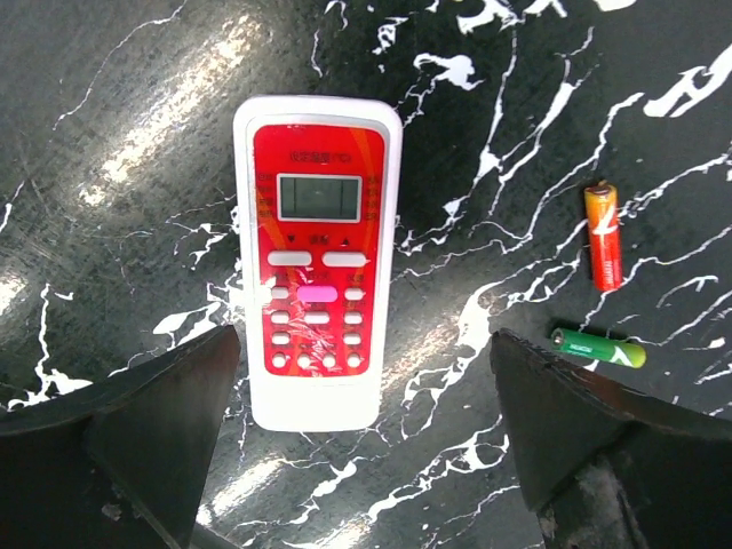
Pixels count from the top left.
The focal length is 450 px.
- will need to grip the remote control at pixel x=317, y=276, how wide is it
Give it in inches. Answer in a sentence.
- The remote control at pixel x=317, y=276 measures 2.1 in across.
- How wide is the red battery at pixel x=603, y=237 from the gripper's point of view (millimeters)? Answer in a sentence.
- The real width of the red battery at pixel x=603, y=237 is roughly 11 mm.
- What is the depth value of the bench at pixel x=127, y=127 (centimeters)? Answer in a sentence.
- The camera sees the bench at pixel x=127, y=127 at a depth of 14.9 cm.
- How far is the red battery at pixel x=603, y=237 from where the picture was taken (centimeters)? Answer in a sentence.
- The distance between the lens and the red battery at pixel x=603, y=237 is 17.2 cm.
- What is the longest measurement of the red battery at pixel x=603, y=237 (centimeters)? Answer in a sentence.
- Judging from the image, the red battery at pixel x=603, y=237 is about 4.5 cm long.
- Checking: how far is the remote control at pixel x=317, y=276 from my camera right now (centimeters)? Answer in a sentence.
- Along the camera's viewing axis, the remote control at pixel x=317, y=276 is 15.9 cm out.
